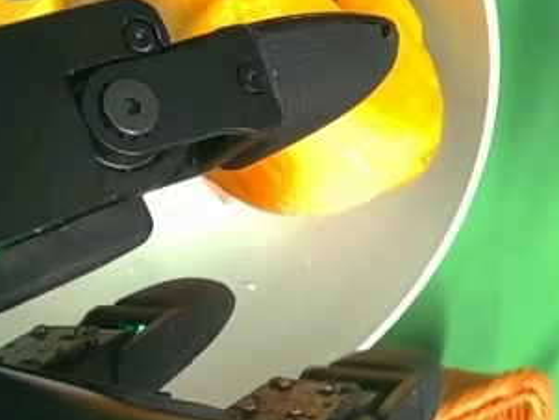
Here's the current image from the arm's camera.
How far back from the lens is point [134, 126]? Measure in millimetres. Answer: roughly 81 mm
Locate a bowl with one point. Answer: [372, 271]
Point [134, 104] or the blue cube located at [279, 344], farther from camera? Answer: The camera can't see the blue cube from here.
